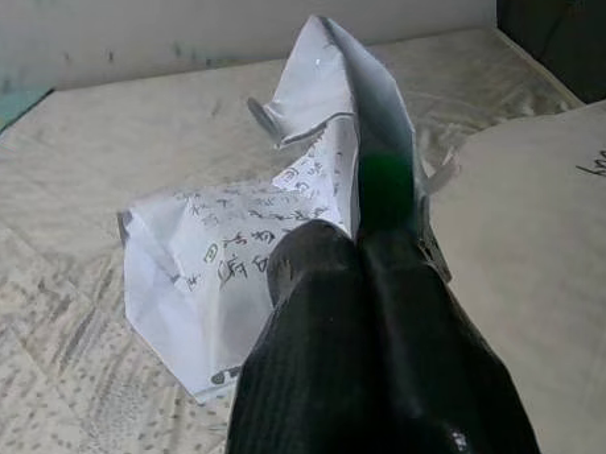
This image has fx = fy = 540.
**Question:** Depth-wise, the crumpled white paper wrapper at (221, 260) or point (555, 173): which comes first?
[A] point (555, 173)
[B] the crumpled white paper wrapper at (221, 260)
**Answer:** B

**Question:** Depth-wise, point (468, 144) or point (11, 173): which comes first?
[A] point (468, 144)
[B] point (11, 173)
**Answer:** A

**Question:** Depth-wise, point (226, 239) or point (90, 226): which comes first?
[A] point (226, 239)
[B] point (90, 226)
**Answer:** A

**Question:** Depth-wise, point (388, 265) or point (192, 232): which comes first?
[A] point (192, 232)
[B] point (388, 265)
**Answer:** B

